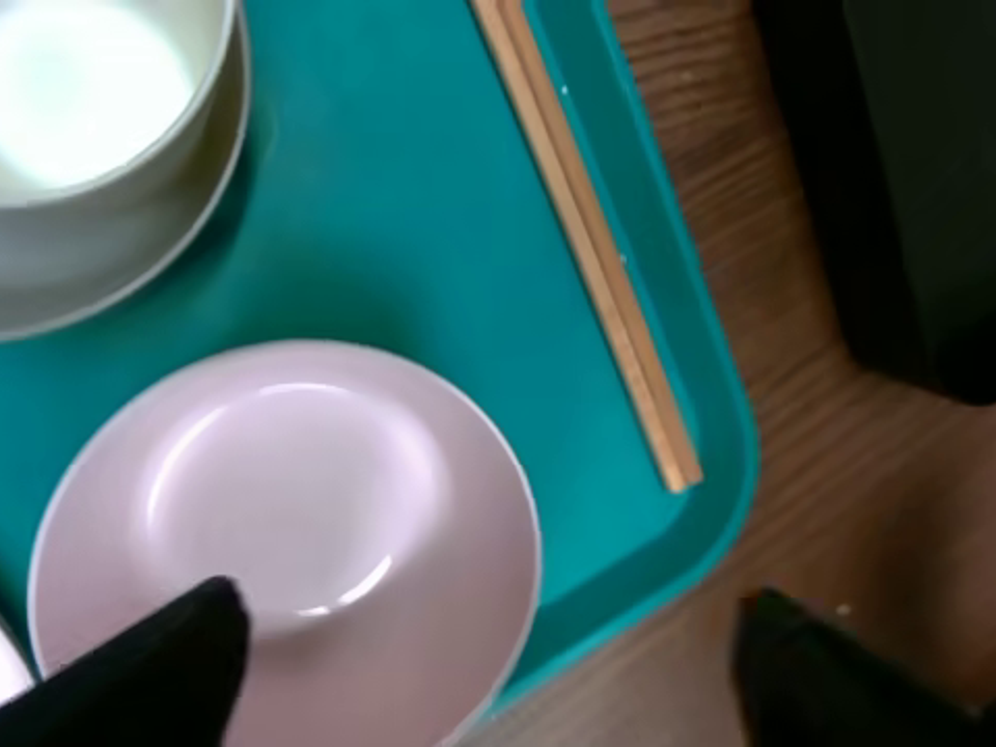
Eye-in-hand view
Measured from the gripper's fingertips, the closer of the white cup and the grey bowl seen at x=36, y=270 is the grey bowl.
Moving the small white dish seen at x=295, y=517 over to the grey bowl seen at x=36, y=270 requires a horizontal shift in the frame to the left.
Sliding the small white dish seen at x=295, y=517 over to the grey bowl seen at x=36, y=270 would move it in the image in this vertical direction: up.
